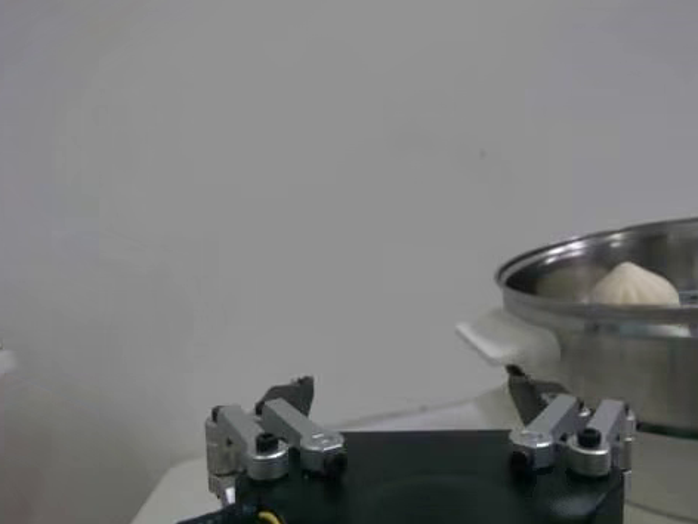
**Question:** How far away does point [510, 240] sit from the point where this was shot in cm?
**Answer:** 62.4 cm

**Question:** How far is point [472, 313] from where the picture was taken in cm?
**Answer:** 64.0 cm

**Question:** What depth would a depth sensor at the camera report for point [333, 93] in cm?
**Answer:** 60.2 cm

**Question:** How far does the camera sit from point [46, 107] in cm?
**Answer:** 61.3 cm

